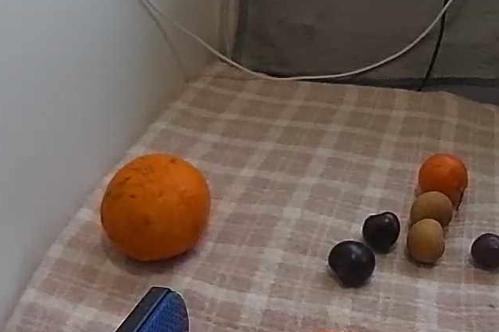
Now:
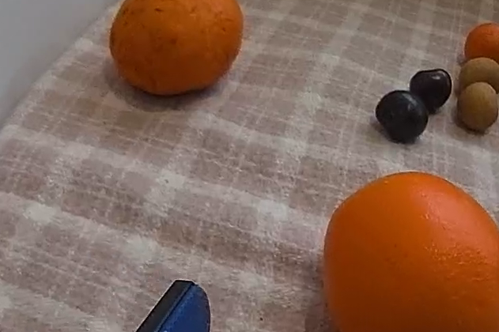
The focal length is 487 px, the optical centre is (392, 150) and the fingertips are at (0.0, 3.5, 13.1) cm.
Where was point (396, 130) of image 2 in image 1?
[346, 276]
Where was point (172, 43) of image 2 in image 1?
[146, 223]
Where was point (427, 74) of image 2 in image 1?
[377, 218]
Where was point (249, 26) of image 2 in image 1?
[222, 188]
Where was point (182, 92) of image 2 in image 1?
[164, 258]
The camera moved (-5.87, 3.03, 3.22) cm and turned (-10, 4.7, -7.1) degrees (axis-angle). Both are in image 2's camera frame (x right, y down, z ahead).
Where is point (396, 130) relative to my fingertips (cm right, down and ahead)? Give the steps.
Match in image 1: (346, 276)
Lens distortion: small
Without the rotation = (346, 276) rotated by (10, -4.7, 7.1) degrees = (297, 181)
Disparity in x = 297 - 396 = -99 px
Pixels from centre = 297 - 392 = -95 px
Depth = (focal length × move right - pixels from centre × move ahead) / disparity = (487 × (-5.87) - (-95) × 3.22) / (-99) = (-2858.69 - (-305.9)) / (-99) = -2552.79 / (-99) = 25.8 cm
Right of the camera = (x - centre x) × depth / focal length = (396 - 392) × 25.8 / 487 = 0.2 cm
Down from the camera = (y - centre y) × depth / focal length = (130 - 150) × 25.8 / 487 = -1.1 cm
Offset = (right, down, depth) - fingertips = (0.2, -1.1, 25.8) - (0.0, 3.5, 13.1) = (0.2, -4.6, 12.7) cm
Is that point where the fingertips would close? no
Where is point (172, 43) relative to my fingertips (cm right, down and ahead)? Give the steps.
Match in image 1: (146, 223)
Lens distortion: too large to triangulate
Depth ≈ 20.8 cm
Right of the camera ≈ -10.3 cm
Down from the camera ≈ -5.0 cm
Offset = (right, down, depth) - fingertips = (-10.3, -5.0, 20.8) - (0.0, 3.5, 13.1) = (-10.3, -8.5, 7.7) cm
Is that point where the fingertips would close? no
